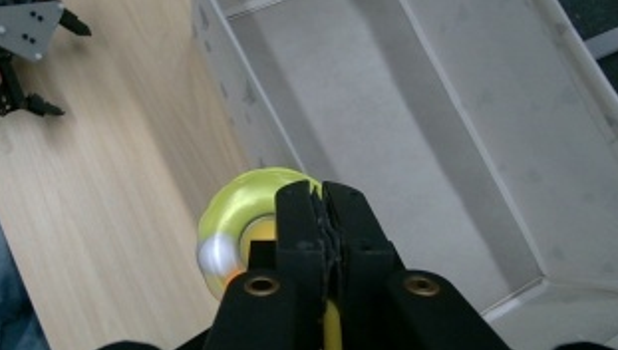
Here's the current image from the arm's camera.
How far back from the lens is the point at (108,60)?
~495 millimeters
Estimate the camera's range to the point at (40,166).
~454 millimeters
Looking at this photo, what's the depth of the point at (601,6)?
~1560 millimeters
